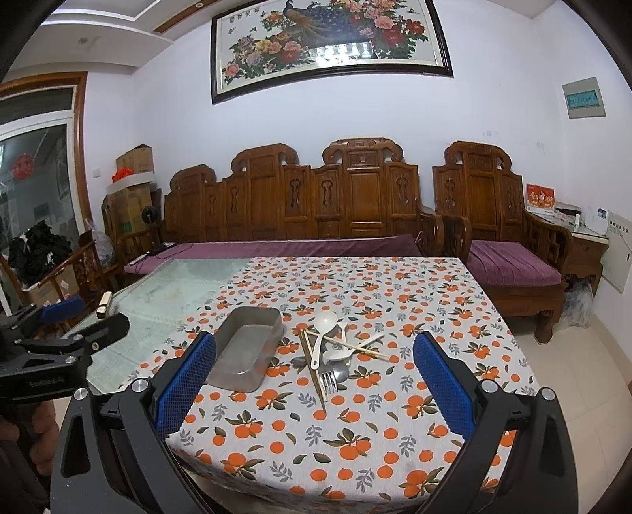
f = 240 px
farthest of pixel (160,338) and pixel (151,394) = Pixel (160,338).
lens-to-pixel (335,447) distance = 27.7cm.
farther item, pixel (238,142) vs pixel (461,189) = Pixel (238,142).
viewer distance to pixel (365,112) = 134.8cm.
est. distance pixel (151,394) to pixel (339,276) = 74.9cm.
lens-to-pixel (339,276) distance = 79.9cm.
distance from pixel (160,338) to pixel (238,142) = 158.2cm.
